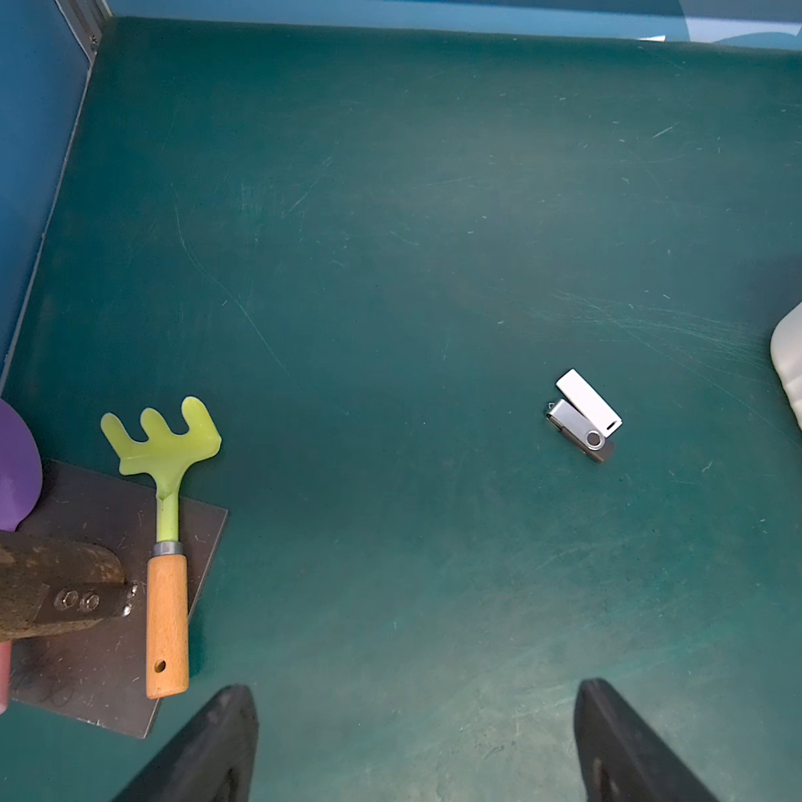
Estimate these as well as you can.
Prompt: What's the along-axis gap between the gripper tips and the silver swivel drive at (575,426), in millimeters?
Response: 235 millimeters

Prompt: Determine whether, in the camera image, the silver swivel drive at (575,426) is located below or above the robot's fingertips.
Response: above

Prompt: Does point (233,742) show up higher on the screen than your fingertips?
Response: no

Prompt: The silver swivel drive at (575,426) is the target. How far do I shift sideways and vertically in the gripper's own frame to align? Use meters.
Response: 0.116 meters to the right / 0.070 meters down

